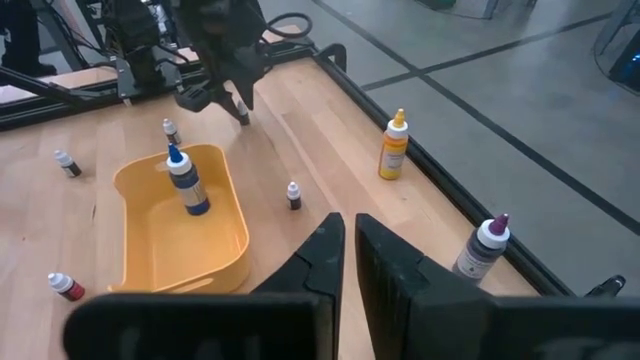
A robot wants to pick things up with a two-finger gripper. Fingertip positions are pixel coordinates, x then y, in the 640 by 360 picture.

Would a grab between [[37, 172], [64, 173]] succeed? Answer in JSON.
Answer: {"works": false, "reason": "finger_hits_object"}

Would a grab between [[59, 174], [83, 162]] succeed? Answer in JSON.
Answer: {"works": true}

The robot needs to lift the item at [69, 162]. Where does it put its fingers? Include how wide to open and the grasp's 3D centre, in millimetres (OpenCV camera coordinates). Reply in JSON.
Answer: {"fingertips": [[58, 174], [83, 162]], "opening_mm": 39, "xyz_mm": [-400, -18, 522]}

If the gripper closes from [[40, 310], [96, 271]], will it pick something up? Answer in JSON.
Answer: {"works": true}

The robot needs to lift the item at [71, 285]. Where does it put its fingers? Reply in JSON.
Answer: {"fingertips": [[66, 313], [72, 267]]}

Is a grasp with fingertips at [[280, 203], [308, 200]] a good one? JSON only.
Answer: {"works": true}

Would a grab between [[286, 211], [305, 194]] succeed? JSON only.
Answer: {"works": true}

